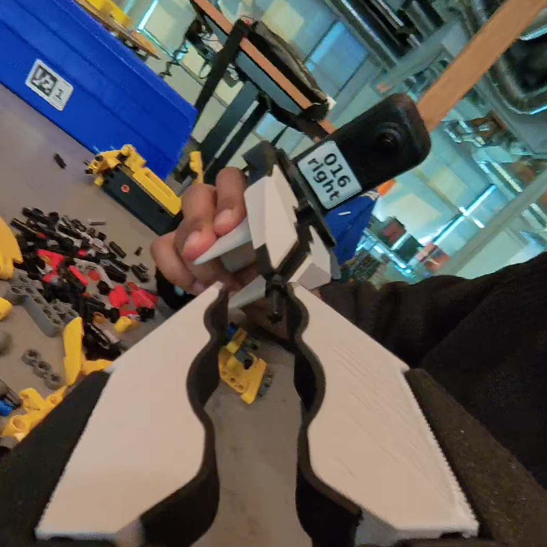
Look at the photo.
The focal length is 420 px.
Prompt: Measure how far pixel <180, 414> and pixel <240, 312> are from each other. (Unit: inches) Digits only.
Response: 12.9

Prompt: Between pixel <63, 490> and pixel <240, 312>, how much farther out is the latter? (Unit: inches) Digits only.
Response: 13.5

Prompt: Does pixel <525, 119> or pixel <348, 374> sit farther from the camera?
Response: pixel <525, 119>

Prompt: Can you tell how far pixel <43, 324> is from the camera? (Unit: inches) Digits only.
Response: 8.3

Prompt: What's the additional depth of pixel <489, 29> compared with pixel <180, 414>? (Unit: inches) Digits only.
Response: 104.6

Prompt: Let me check the distance from pixel <43, 324> to pixel <63, 490>. (Unit: inches) Digits only.
Response: 6.7

